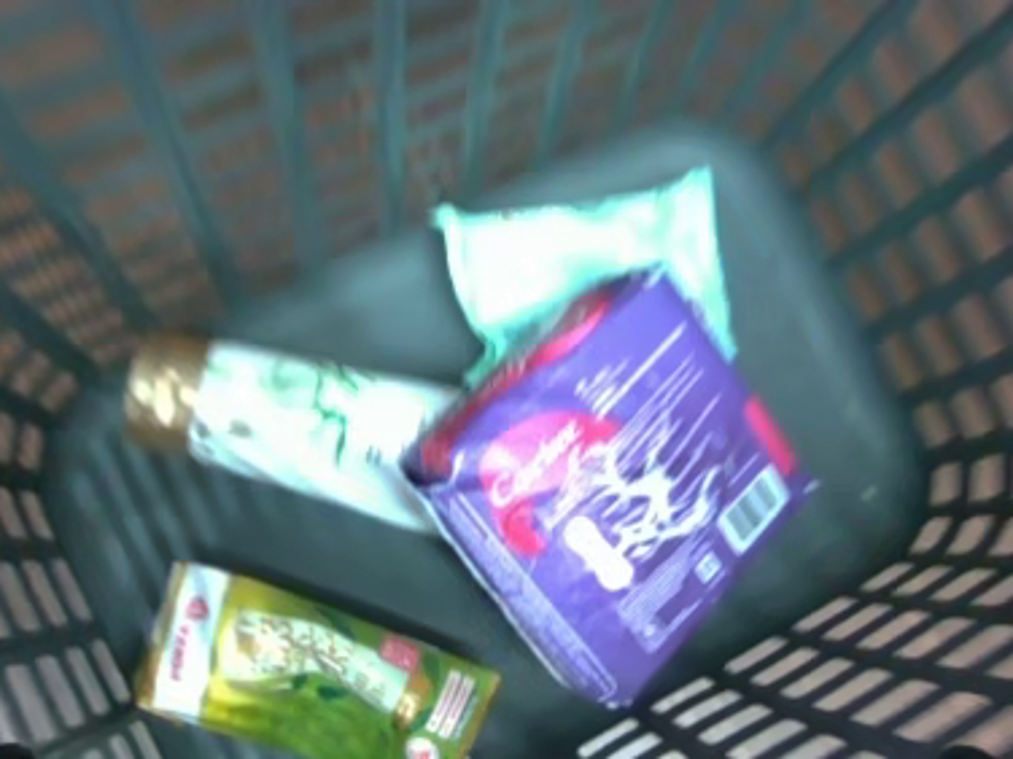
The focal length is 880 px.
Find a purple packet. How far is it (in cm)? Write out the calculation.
Location: (602, 472)
Edges: (494, 594), (739, 383)
Span in pixels = sqrt((739 - 494)^2 + (594 - 383)^2) = 323 px
Physical span ≈ 12.3 cm
Depth = focal length * physical span / span in pixels = 880 * 12.3 / 323 = 33.5 cm
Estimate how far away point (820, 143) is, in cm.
37.8
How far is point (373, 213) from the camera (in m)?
0.354
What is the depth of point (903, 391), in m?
0.400
